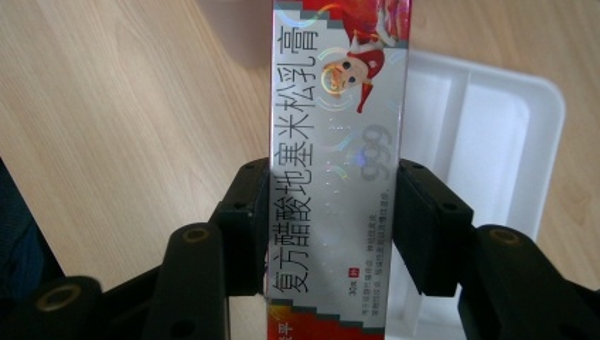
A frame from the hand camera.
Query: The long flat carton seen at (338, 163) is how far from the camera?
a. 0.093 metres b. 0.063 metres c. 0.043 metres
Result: a
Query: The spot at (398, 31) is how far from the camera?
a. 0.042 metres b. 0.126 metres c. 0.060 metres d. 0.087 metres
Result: d
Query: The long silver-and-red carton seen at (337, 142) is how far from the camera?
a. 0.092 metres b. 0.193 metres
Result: a
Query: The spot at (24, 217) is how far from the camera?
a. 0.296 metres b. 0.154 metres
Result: a
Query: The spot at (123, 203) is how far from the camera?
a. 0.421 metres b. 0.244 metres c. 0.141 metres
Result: b
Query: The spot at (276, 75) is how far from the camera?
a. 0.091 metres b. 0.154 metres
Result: a
